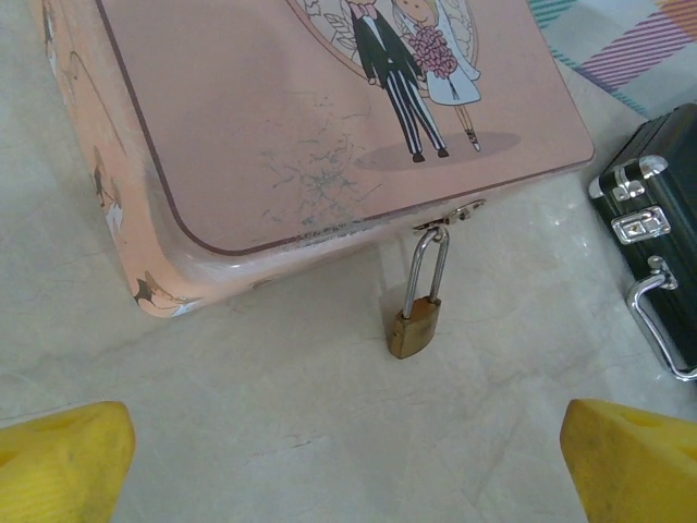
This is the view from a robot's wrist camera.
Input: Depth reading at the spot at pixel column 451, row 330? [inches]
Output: 10
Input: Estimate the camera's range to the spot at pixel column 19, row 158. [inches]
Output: 6
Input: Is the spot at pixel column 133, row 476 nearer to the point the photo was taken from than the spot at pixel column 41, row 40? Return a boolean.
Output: True
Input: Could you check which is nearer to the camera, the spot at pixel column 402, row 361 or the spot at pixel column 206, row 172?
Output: spot at pixel column 206, row 172
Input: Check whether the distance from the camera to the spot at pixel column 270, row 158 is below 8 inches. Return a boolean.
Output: True
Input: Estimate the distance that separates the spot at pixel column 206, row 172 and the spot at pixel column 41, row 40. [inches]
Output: 5
